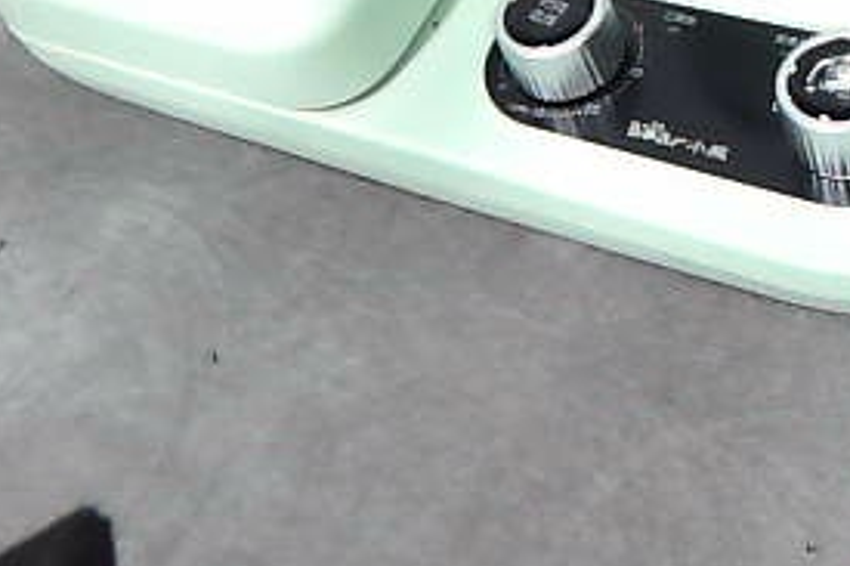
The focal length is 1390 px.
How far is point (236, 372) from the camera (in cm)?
44.1
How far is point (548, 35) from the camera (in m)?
0.383
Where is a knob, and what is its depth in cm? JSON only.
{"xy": [842, 81], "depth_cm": 34.7}
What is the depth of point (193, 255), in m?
0.474
